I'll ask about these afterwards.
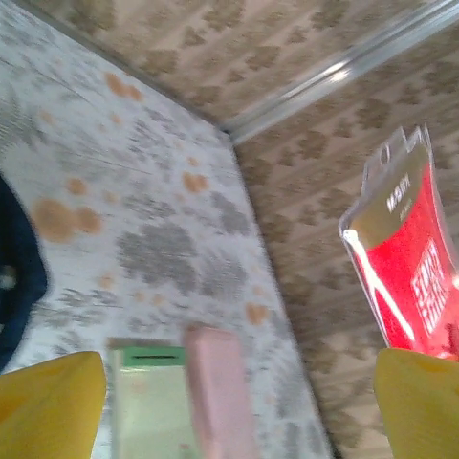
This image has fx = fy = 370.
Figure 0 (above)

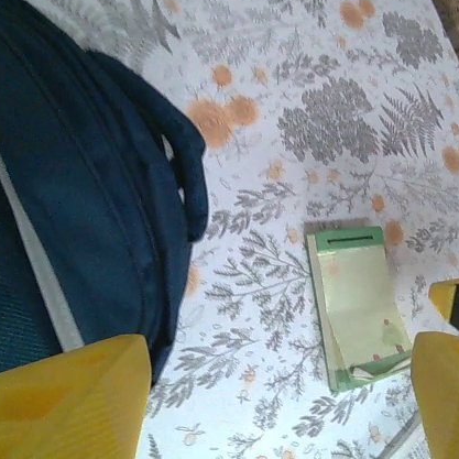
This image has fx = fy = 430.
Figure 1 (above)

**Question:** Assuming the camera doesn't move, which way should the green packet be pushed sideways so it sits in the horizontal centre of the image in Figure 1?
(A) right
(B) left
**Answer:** B

